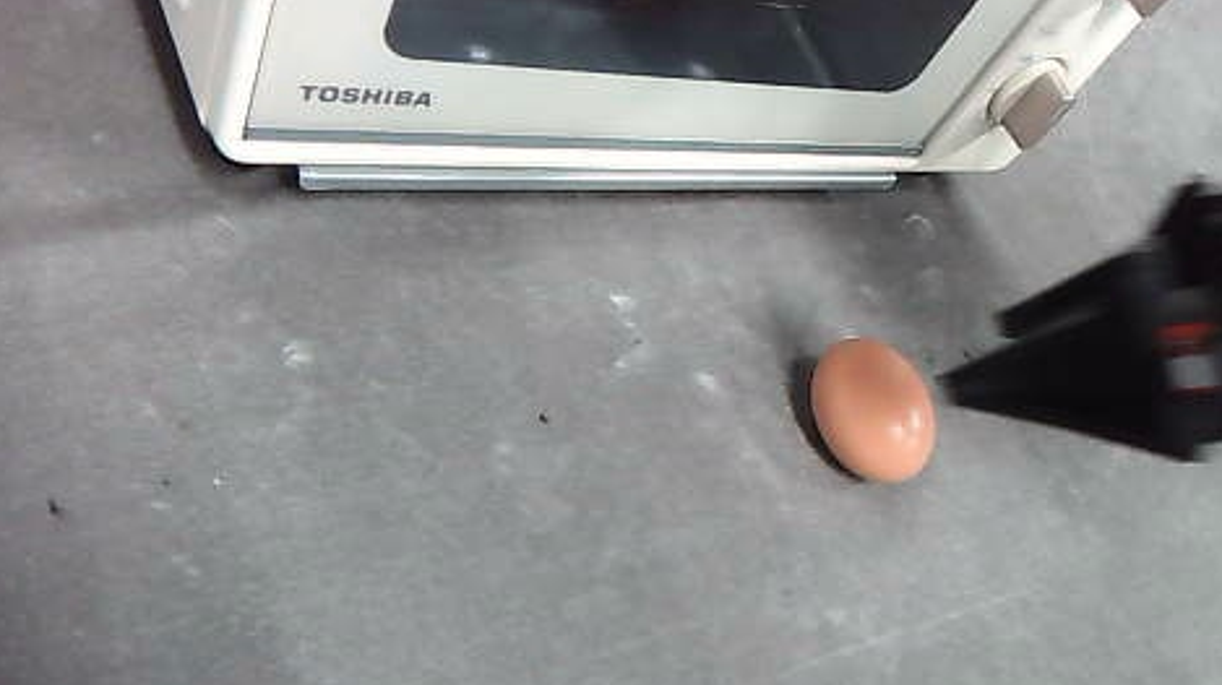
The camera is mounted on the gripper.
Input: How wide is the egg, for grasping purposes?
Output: around 4.9 cm
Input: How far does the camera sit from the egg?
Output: around 45.0 cm
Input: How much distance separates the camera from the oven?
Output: around 32.5 cm
